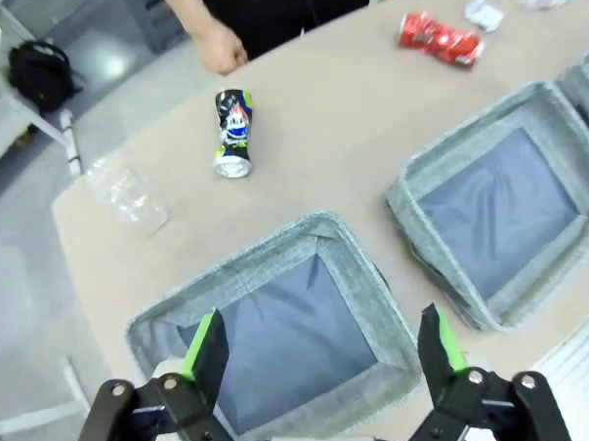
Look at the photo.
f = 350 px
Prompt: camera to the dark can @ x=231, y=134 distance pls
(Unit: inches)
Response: Around 17.4 in

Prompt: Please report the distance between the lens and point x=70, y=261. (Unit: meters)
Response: Around 0.483 m

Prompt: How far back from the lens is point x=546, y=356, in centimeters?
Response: Around 36.6 cm

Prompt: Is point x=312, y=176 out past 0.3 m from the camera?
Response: Yes

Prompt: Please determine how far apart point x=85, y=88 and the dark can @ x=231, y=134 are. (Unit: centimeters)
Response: Around 188.5 cm

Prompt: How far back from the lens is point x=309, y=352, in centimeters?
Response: Around 40.9 cm

